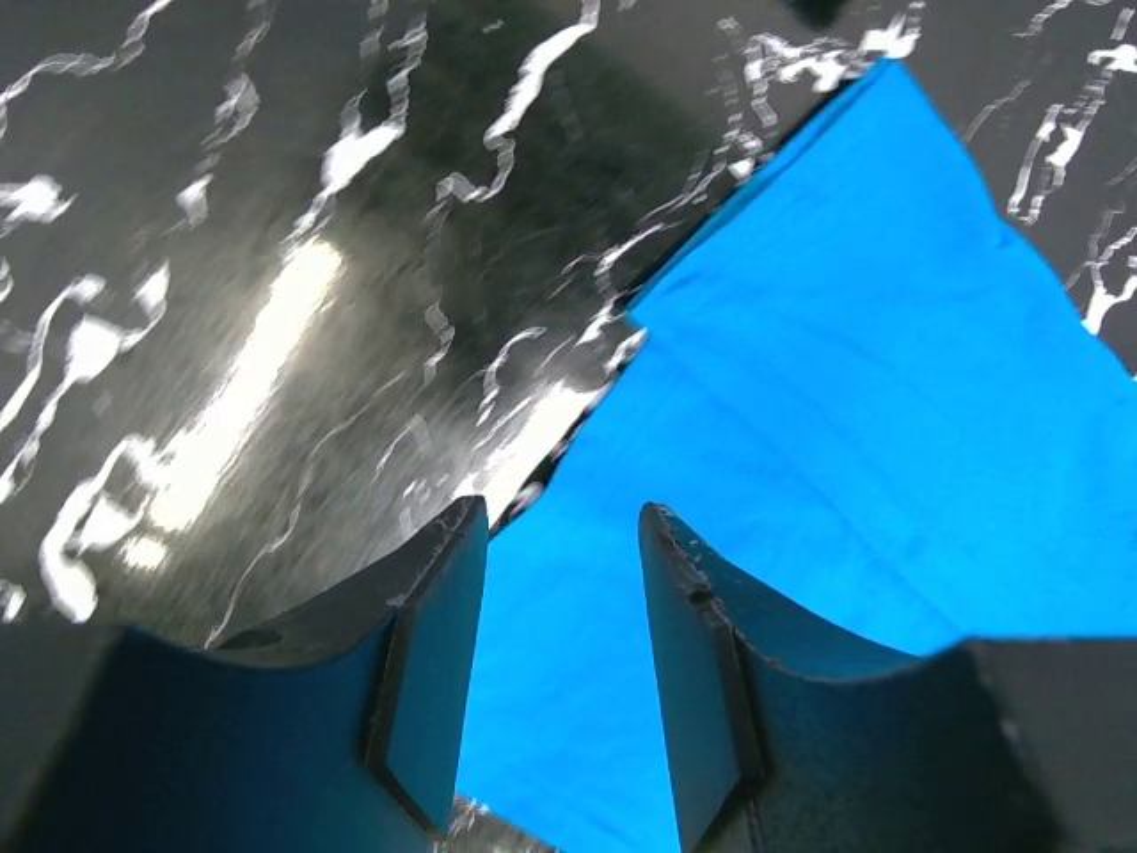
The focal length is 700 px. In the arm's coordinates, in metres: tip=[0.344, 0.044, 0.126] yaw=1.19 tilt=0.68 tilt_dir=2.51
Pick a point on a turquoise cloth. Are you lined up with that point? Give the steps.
Turquoise cloth: pixel (871, 398)
Where the gripper would land, going straight down: (504, 419)
Offset right in the image ≈ 0.149 m
Offset up in the image ≈ 0.006 m
Image right, in the arm's axes = (cos(yaw), sin(yaw)) = (cos(1.19), sin(1.19)) = (0.372, 0.928)
Image up, in the arm's axes = (-sin(yaw), cos(yaw)) = (-0.928, 0.372)
Move = offset right × image right + offset up × image up = 0.149 × (0.372, 0.928) + 0.006 × (-0.928, 0.372) = (0.050, 0.141) m
New position = tip + move = (0.344, 0.044) + (0.050, 0.141) = (0.394, 0.185) m
Length of the move = √(0.050² + 0.141²) = 0.150 m
Lined up (within 0.02 m)? 0.150 ≥ 0.02, so no
